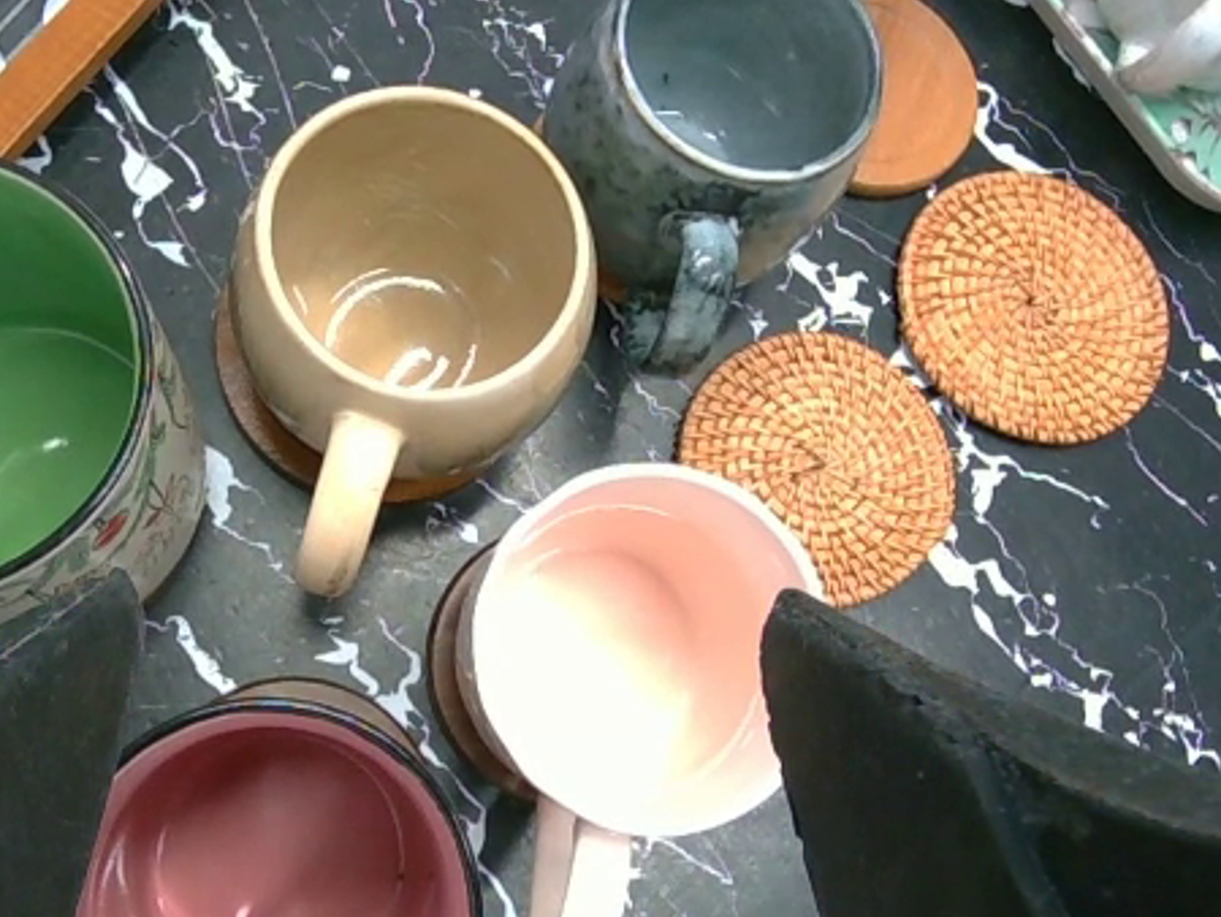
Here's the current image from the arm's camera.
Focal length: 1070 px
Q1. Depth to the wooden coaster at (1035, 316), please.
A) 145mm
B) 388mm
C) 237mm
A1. B

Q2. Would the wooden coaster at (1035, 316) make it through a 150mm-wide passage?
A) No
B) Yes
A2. B

